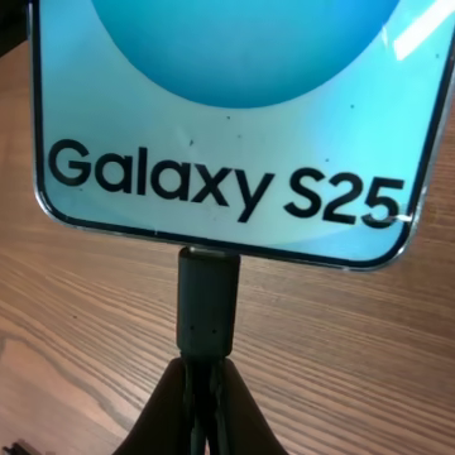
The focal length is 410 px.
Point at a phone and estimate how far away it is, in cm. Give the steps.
Position in the image: (239, 115)
Edges: (34, 134), (440, 134)
Apparent size = 440 − 34 = 406 px
Actual size ≈ 6.8 cm
Distance = focal length × actual size ÷ apparent size = 410 × 6.8 ÷ 406 = 6.9 cm
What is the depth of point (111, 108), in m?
0.071
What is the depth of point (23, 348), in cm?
52.5
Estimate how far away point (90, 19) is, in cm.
6.8
